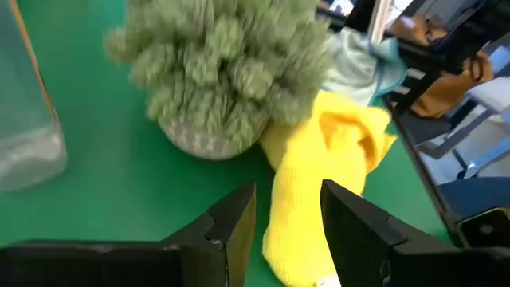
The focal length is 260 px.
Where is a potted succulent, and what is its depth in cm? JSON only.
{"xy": [227, 57], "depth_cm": 12.8}
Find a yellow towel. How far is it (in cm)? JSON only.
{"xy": [333, 148], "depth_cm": 17.8}
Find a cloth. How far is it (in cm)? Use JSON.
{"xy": [367, 72], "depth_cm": 36.4}
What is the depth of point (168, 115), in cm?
13.8
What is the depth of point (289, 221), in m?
0.155
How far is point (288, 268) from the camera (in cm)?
16.0
